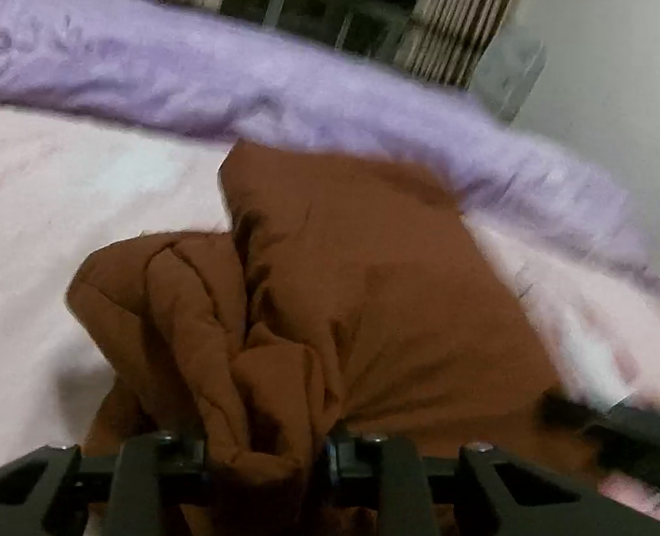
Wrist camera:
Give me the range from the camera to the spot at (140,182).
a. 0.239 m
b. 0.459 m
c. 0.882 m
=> b
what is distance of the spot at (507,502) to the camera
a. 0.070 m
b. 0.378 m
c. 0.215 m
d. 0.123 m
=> a
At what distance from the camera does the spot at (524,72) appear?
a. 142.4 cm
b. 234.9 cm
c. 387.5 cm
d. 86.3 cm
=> b
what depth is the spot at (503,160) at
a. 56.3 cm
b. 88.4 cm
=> b
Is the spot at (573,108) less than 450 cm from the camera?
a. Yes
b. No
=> a
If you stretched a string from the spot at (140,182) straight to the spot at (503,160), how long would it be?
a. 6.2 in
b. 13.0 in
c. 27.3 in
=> c
